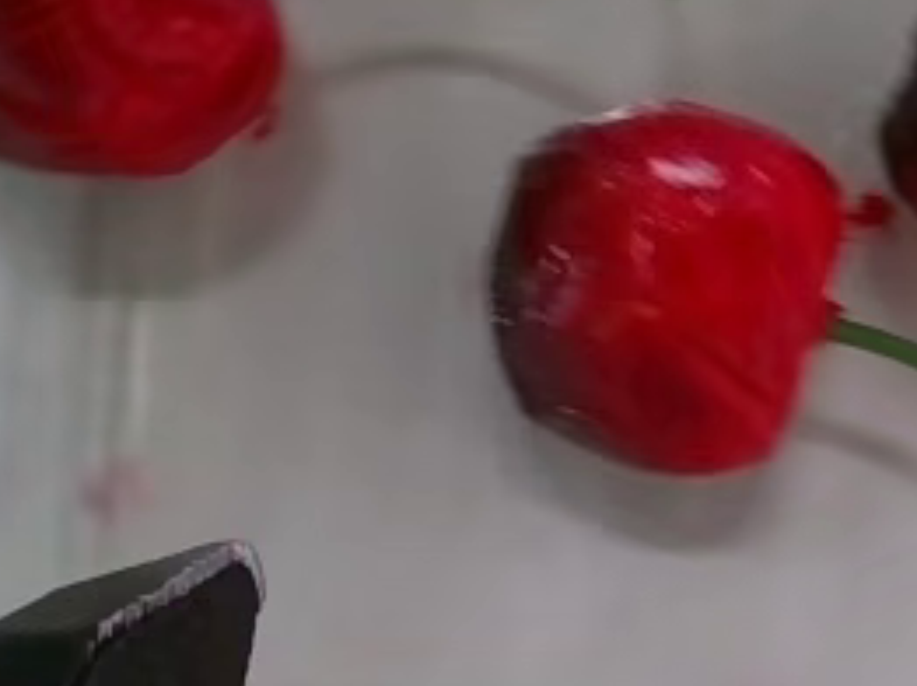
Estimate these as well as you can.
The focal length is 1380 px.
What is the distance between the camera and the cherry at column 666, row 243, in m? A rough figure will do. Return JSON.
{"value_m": 0.11}
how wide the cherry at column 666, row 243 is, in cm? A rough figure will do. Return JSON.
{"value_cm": 3}
